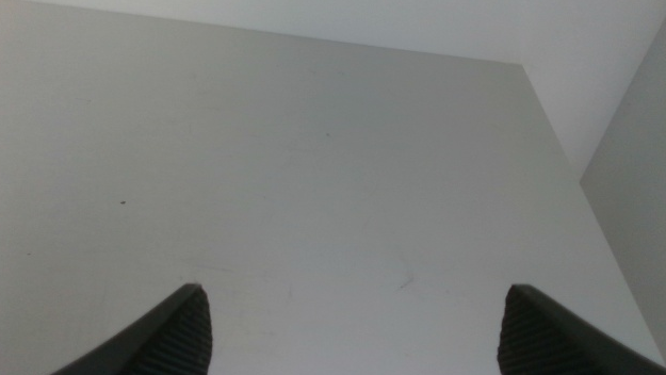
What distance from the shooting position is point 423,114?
0.494 m

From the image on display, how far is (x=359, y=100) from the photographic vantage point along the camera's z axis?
501 mm

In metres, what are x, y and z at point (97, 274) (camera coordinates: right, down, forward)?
(-0.148, 0.055, 0.305)

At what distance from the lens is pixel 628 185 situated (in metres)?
0.595

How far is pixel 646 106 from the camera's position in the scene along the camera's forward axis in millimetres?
578

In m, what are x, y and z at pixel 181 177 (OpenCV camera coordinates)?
(-0.120, -0.008, 0.382)

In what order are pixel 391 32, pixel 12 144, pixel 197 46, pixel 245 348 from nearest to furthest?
1. pixel 245 348
2. pixel 12 144
3. pixel 197 46
4. pixel 391 32

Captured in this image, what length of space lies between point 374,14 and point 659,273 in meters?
0.437

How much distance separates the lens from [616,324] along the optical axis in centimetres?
31.5

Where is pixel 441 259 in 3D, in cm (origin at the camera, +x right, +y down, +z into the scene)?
(7.7, 5.1, 34.2)

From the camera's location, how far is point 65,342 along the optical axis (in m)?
0.268

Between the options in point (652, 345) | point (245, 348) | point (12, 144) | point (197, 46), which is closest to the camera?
point (245, 348)

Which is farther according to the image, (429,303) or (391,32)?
(391,32)

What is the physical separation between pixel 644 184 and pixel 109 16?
2.201 ft

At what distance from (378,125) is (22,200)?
0.989 feet

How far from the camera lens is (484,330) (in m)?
0.301

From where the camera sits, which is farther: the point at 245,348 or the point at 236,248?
the point at 236,248

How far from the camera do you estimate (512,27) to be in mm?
589

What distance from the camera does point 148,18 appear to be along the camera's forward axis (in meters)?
0.601

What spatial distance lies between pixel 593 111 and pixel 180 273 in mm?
575

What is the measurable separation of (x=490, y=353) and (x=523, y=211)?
0.143m

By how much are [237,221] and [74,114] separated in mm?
201

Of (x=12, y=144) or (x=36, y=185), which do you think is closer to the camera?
(x=36, y=185)
